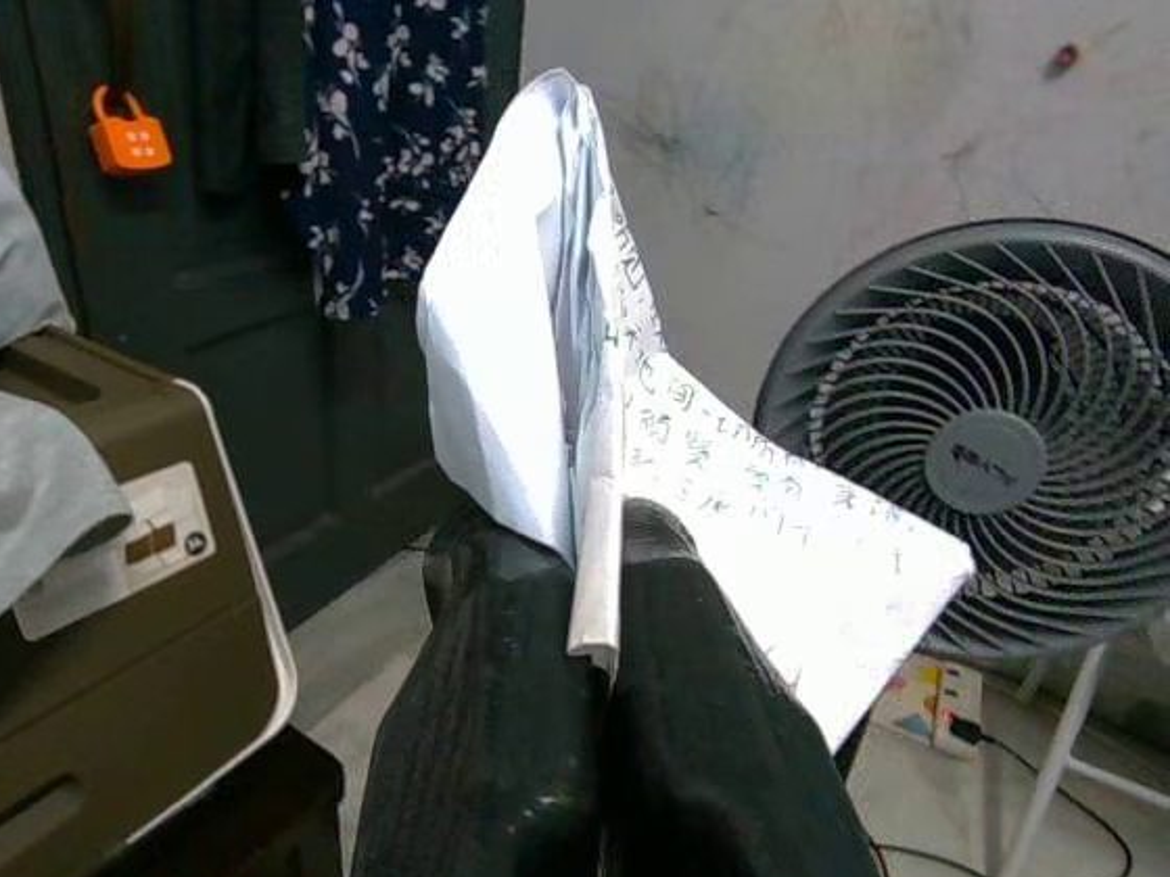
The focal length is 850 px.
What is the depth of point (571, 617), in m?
0.068
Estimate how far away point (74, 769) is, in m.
0.379
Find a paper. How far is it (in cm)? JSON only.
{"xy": [569, 416], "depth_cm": 9.0}
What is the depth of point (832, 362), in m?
0.508
